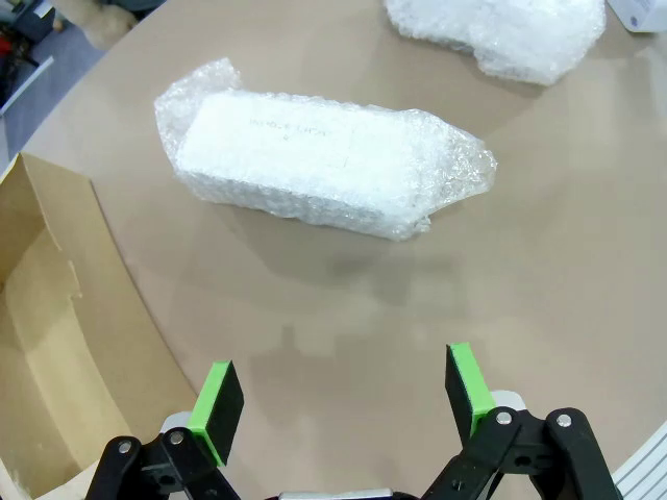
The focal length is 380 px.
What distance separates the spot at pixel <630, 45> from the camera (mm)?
228 mm

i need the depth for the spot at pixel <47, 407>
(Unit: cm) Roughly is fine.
28 cm

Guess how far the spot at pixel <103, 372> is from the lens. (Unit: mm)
184 mm

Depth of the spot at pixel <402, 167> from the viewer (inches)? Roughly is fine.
7 in

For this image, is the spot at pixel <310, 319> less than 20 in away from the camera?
yes

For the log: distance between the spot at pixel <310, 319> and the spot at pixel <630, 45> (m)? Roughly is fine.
0.37 m

